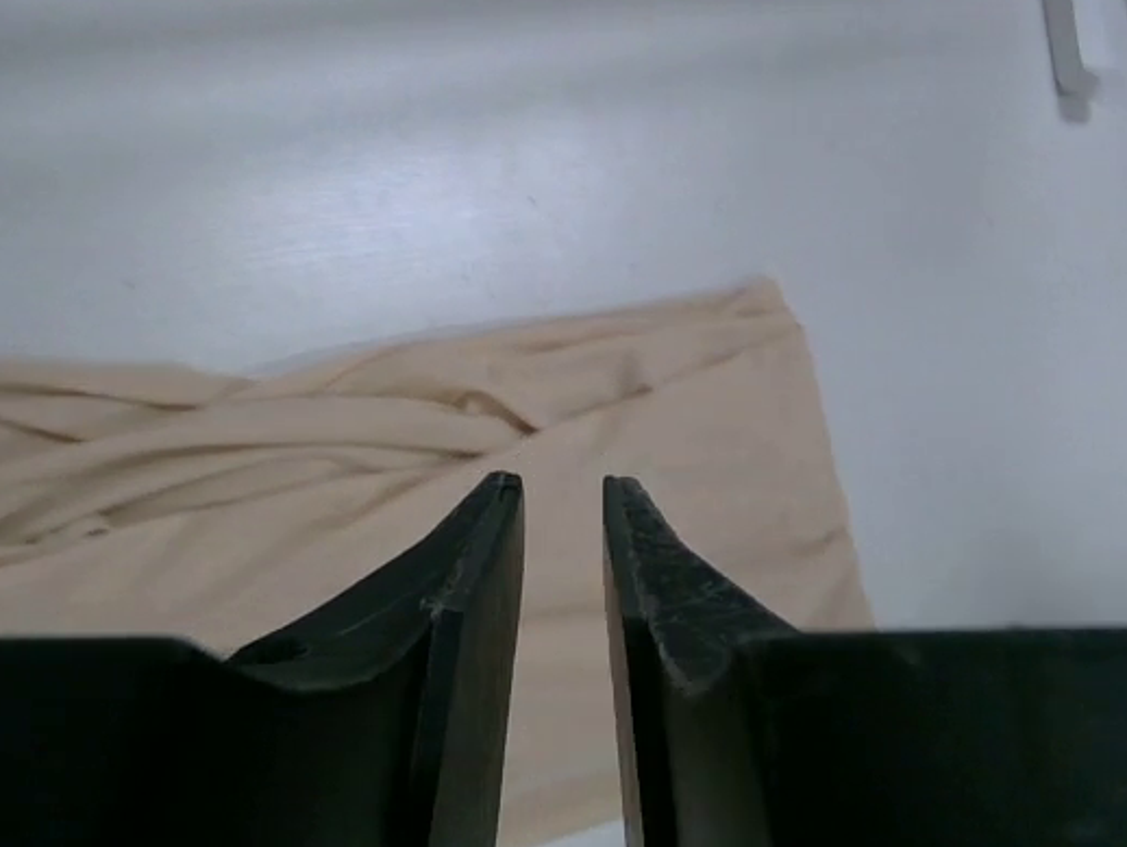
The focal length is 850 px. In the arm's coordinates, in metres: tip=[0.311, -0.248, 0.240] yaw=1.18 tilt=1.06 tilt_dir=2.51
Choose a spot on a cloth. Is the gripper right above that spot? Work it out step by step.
Cloth: pixel (203, 506)
Going straight down, the gripper lands at: (371, 499)
Error right in the picture ≈ -0.063 m
Error up in the picture ≈ -0.003 m
Picture right, in the arm's axes = (cos(yaw), sin(yaw)) = (cos(1.18), sin(1.18)) = (0.381, 0.925)
Picture up, in the arm's axes = (-sin(yaw), cos(yaw)) = (-0.925, 0.381)
Move = error right · picture right + error up · picture up = -0.063 · (0.381, 0.925) + (-0.003) · (-0.925, 0.381) = (-0.021, -0.059) m
Target = tip + move = (0.311, -0.248) + (-0.021, -0.059) = (0.290, -0.307) m
Length of the move = √((-0.021)² + (-0.059)²) = 0.063 m
Lined up (within 0.02 m)? 0.063 ≥ 0.02, so no
